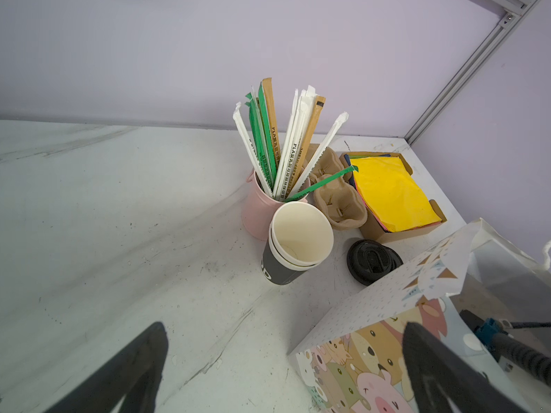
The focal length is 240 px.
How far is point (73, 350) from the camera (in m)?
0.273
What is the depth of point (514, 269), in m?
0.206
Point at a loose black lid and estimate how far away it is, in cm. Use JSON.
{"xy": [372, 262], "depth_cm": 45.0}
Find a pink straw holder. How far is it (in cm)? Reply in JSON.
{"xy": [256, 210], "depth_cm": 38.1}
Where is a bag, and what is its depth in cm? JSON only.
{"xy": [375, 322], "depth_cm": 17.8}
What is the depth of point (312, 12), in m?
0.451
